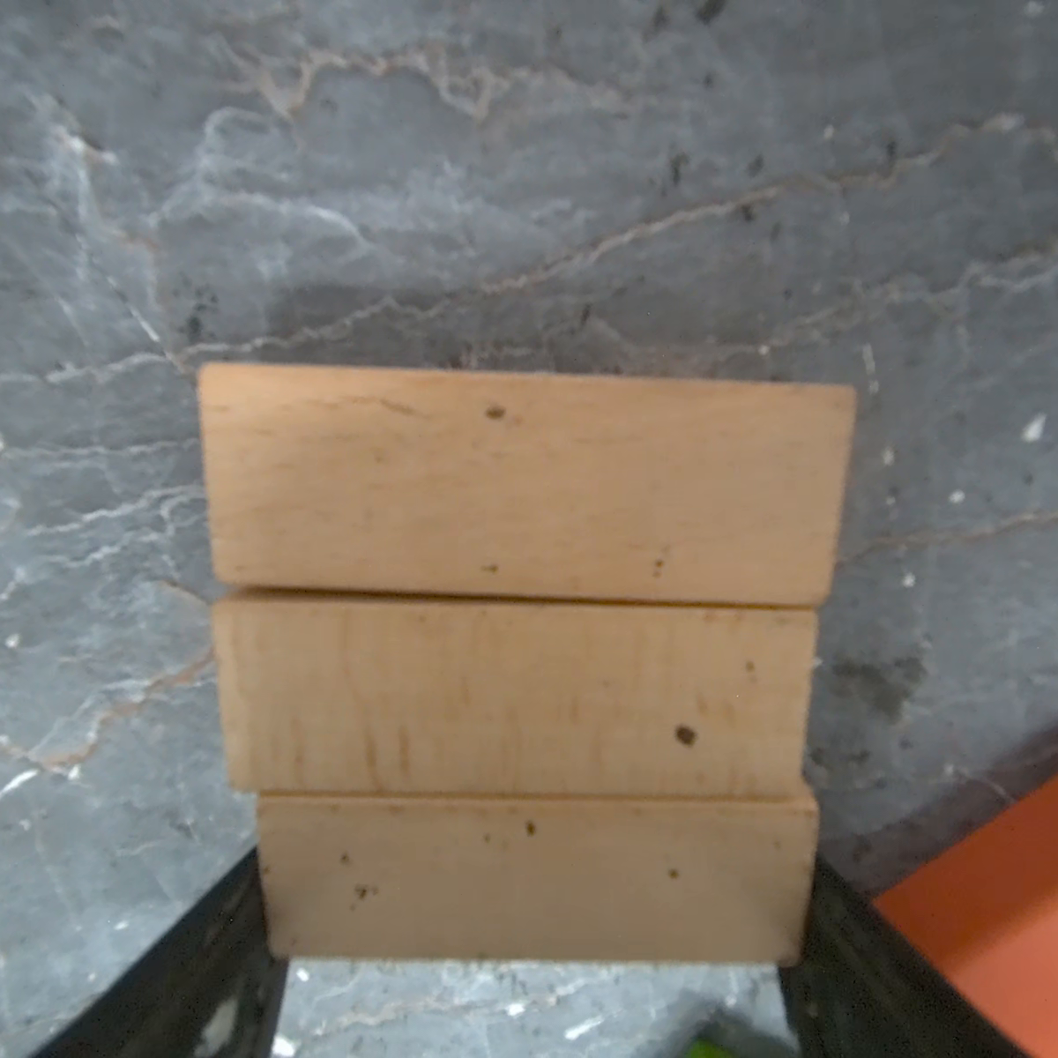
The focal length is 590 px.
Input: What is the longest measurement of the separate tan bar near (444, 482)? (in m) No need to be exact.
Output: 0.07 meters or so.
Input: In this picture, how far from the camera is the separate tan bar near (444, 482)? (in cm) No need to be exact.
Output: It's 7 centimeters away.
